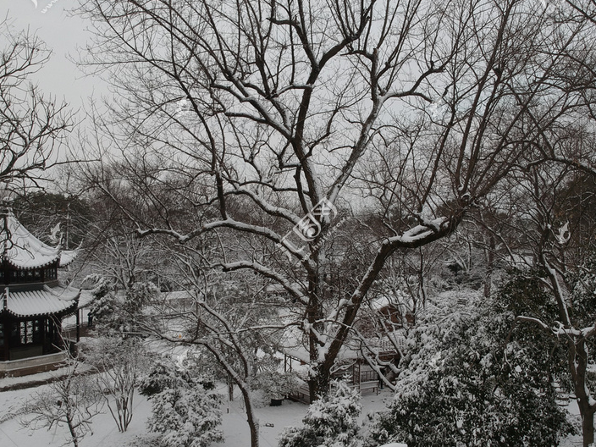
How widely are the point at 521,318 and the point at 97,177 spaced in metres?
6.88

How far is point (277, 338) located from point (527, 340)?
8999mm

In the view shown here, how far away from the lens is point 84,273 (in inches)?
1349

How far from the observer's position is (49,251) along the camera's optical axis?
20.2 meters

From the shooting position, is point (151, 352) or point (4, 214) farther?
point (151, 352)

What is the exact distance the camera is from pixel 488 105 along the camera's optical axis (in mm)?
5855

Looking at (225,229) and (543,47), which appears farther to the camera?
(225,229)

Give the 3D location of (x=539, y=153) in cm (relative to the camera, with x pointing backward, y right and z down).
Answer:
(-810, 433, -125)

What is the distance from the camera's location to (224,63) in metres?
6.91

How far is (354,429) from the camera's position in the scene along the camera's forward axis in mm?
6373

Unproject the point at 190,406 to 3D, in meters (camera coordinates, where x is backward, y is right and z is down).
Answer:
(-11.62, -2.73, 4.66)

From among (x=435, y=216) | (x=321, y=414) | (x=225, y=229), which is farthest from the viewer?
(x=225, y=229)

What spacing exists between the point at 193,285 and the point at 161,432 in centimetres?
490

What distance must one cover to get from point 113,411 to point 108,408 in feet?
1.51

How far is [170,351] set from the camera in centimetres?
1352

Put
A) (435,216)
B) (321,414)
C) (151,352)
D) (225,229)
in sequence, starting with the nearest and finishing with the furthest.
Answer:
(321,414), (435,216), (151,352), (225,229)

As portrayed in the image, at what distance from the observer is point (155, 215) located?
11.7 m

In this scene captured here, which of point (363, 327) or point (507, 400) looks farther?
point (363, 327)

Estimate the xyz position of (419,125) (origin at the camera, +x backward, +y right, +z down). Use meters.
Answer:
(-7.35, 1.96, -1.57)

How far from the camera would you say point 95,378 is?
14.0 metres

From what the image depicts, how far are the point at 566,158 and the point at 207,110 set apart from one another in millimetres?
5438

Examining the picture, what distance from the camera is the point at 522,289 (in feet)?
22.6

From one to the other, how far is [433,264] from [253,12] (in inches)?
385
